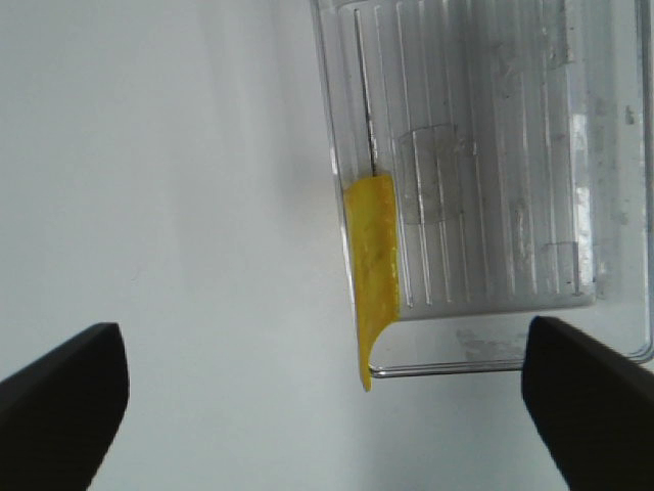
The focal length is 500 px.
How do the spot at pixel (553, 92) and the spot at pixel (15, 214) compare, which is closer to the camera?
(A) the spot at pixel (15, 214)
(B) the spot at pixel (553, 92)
B
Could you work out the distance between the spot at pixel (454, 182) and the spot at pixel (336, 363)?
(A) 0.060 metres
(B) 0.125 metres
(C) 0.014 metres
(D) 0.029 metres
B
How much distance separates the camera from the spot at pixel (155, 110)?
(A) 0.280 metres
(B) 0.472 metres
A
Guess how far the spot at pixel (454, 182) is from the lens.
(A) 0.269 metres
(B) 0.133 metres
A
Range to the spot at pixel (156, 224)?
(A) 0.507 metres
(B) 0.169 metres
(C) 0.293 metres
C
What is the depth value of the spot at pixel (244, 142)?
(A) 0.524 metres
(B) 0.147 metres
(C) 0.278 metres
C
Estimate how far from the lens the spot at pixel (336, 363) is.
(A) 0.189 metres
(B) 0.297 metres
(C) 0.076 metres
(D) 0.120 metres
B
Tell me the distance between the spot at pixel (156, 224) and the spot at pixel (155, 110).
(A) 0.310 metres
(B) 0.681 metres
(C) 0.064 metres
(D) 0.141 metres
C
